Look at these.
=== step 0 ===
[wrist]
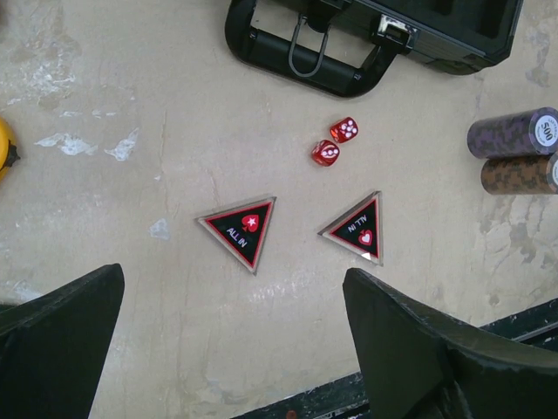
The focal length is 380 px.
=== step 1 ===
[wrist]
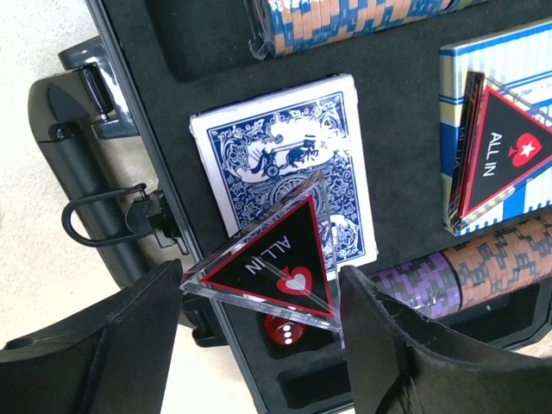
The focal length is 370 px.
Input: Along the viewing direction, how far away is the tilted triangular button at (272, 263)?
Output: 5.5 inches
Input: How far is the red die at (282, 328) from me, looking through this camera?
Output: 8.2 inches
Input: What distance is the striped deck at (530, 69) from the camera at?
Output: 6.1 inches
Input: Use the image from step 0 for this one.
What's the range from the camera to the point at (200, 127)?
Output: 12.1 inches
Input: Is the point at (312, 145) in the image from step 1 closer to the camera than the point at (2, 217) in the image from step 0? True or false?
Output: true
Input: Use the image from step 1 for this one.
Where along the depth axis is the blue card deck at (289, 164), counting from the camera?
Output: 6.0 inches
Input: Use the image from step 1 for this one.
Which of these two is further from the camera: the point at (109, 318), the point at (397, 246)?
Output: the point at (397, 246)
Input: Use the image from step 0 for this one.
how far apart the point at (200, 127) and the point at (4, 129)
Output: 5.5 inches
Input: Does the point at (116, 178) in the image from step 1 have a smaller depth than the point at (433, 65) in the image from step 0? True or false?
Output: true
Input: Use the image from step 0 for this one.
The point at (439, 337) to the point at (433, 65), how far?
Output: 13.2 inches
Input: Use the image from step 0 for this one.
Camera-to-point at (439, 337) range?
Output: 3.2 inches
